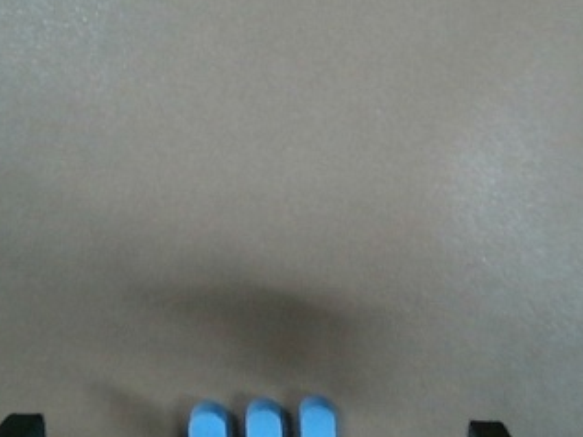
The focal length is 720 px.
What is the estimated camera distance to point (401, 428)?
0.625 ft

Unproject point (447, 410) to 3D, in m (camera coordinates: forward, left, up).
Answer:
(0.191, -0.041, -0.051)

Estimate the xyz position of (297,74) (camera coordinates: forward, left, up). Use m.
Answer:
(0.179, -0.002, 0.036)

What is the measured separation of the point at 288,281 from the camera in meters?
0.184

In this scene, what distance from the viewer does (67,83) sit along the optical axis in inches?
6.91

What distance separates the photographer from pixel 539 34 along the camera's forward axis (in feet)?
0.596

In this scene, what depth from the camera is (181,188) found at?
180mm

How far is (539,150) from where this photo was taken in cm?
18.5

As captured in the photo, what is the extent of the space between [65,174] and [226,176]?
40mm

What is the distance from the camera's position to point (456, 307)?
0.617 feet

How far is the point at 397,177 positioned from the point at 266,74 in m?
0.042

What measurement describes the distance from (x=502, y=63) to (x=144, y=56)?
3.59 inches

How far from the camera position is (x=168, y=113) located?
178 mm

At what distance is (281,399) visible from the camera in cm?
18.8

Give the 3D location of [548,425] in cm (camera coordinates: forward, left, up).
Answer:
(19.3, -6.9, -5.5)

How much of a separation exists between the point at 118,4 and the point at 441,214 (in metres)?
0.097

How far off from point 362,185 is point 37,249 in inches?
3.27
